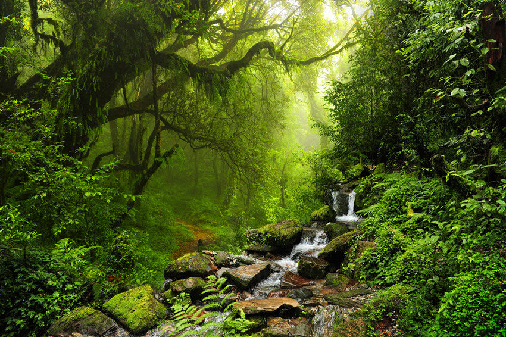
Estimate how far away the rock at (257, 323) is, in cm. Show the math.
Opposite edges: (245, 318), (266, 318)
True span ≈ 37.7 cm
Span in pixels = 266 - 245 = 21 px
Focal length ≈ 240 px
Distance = focal length * true span / span in pixels = 240 * 37.7 / 21 = 430.9 cm
